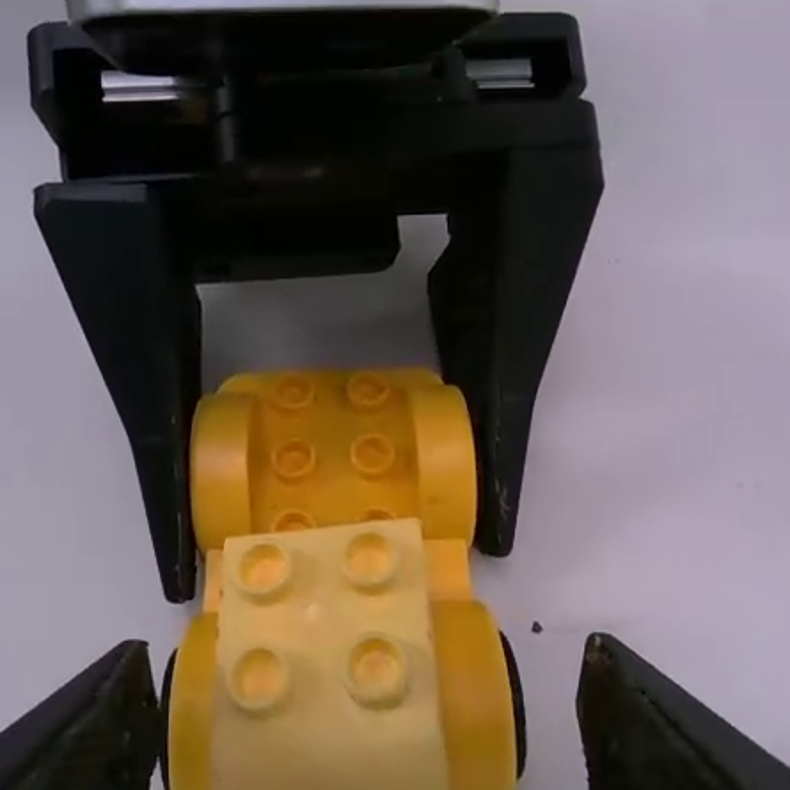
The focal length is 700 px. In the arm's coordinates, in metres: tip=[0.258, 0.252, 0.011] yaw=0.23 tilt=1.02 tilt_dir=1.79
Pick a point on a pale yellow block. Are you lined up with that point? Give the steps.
Pale yellow block: pixel (329, 750)
Spot straight below the gripper: (369, 686)
Gap right in the image ≈ -0.006 m
Gap up in the image ≈ -0.008 m
Image right, in the arm's axes = (cos(yaw), sin(yaw)) = (cos(0.23), sin(0.23)) = (0.974, 0.228)
Image up, in the arm's axes = (-sin(yaw), cos(yaw)) = (-0.228, 0.974)
Move = gap right * image right + gap up * image up = -0.006 * (0.974, 0.228) + (-0.008) * (-0.228, 0.974) = (-0.004, -0.009) m
Goal = tip + move = (0.258, 0.252) + (-0.004, -0.009) = (0.254, 0.243) m
Length of the move = sqrt((-0.004)^2 + (-0.009)^2) = 0.010 m
Lined up (within 0.02 m)? 0.010 < 0.02, so yes
